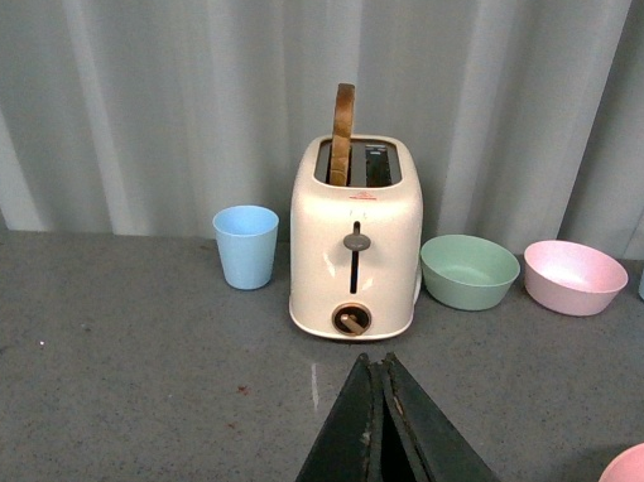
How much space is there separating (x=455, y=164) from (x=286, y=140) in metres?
0.228

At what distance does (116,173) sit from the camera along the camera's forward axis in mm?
680

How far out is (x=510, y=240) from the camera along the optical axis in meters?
0.713

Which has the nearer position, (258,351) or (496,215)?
(258,351)

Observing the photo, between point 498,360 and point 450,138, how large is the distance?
282 millimetres

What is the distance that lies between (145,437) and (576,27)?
1.967 ft

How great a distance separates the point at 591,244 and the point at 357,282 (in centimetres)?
41.9

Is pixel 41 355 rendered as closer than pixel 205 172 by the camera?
Yes

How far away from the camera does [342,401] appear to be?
8.1 cm

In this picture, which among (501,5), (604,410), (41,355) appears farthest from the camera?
(501,5)

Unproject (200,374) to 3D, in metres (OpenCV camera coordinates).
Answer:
(-0.120, 0.132, 0.491)

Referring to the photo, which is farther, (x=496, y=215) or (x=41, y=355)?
(x=496, y=215)

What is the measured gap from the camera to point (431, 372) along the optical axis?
19.88 inches

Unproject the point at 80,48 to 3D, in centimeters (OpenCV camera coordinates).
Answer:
(-28.0, -22.3, 59.3)

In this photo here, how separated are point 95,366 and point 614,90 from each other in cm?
66.6

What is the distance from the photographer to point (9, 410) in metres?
0.443

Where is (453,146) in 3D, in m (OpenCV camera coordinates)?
(0.167, -0.119, 0.644)

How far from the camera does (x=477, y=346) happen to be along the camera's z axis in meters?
0.543

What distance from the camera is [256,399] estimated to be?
1.525ft

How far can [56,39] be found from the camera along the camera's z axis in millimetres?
615

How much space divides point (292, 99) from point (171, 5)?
17.7 centimetres

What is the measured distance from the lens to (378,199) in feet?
1.542

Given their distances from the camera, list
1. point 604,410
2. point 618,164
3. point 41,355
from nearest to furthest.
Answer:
point 604,410 → point 41,355 → point 618,164
